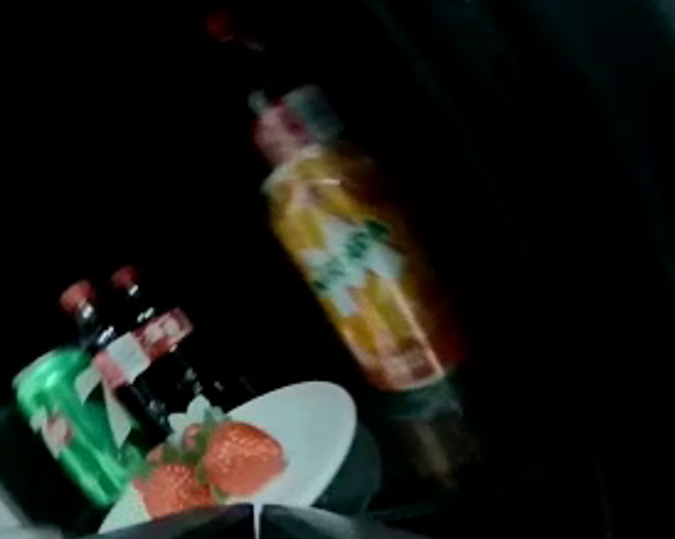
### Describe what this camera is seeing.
A dim, tilted view shows several food and drink items against a very dark background. A white dish with red fruit sits near the bottom, next to a green can and some dark bottles with red caps. An orange and yellow drink container with a white and green label stands further to the right.

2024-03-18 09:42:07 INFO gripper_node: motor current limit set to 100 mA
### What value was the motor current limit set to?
100 mA

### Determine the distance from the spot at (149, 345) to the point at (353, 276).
about 21.8 centimeters

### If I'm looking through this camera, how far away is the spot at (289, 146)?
about 21.1 centimeters

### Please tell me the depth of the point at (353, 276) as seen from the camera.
about 15.4 centimeters

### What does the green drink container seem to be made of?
It seems to be made of shiny metal, like a typical drink can.

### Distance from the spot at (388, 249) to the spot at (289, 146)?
about 9.8 centimeters

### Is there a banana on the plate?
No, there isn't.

